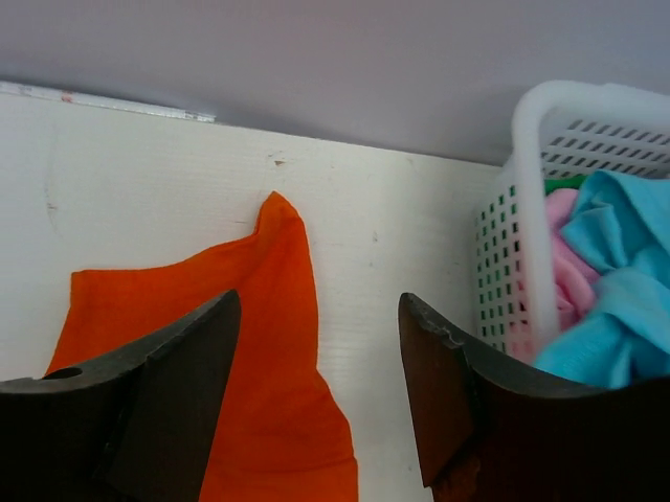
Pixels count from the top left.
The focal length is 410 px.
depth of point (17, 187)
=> 22.3 centimeters.
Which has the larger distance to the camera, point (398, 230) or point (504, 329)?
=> Point (398, 230).
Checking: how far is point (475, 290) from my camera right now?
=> 27.8 centimeters.
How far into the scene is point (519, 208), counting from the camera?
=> 19.5 centimeters.
